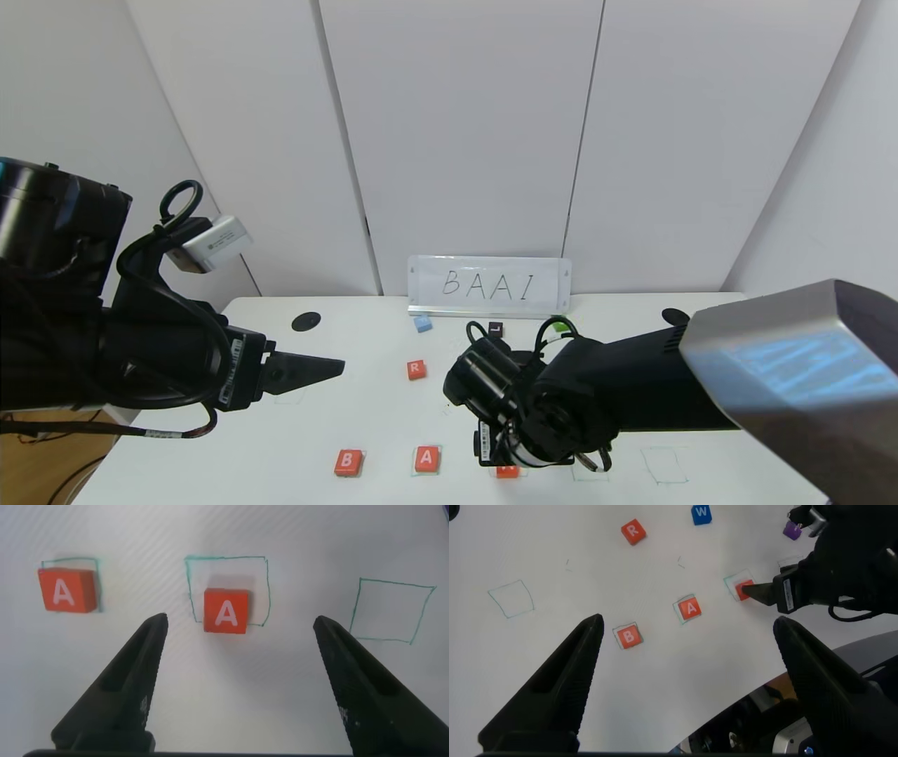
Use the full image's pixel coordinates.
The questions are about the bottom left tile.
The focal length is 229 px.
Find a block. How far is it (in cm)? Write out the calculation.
Position in the image: (226, 610)
Edges: (204, 610), (247, 611)
Apparent size = √((247 - 204)² + (611 - 610)²) = 43 px
Real size ≈ 3.0 cm
Distance = focal length · real size / apparent size = 229 · 3.0 / 43 = 16.0 cm
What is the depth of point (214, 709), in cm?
20.5
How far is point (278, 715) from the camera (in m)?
0.204
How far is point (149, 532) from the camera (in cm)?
15.5
